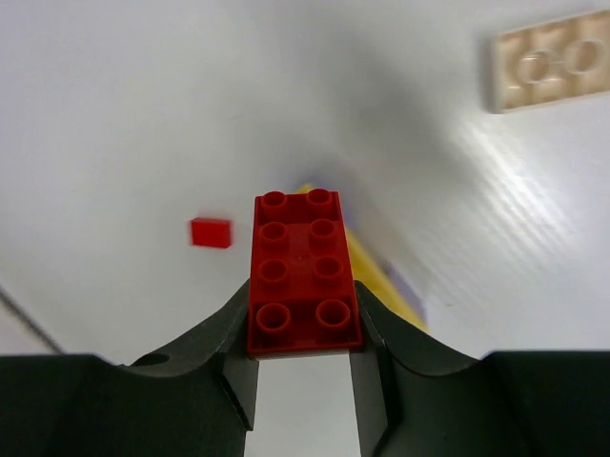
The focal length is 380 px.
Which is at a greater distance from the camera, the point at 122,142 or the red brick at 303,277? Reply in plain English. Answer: The point at 122,142 sits farther back.
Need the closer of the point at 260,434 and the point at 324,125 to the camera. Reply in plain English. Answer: The point at 324,125 is nearer the lens.
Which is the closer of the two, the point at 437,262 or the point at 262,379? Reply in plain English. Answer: The point at 437,262 is nearer the lens.
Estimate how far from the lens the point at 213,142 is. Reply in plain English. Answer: 21.4 cm.
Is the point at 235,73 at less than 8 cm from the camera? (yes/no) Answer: No.
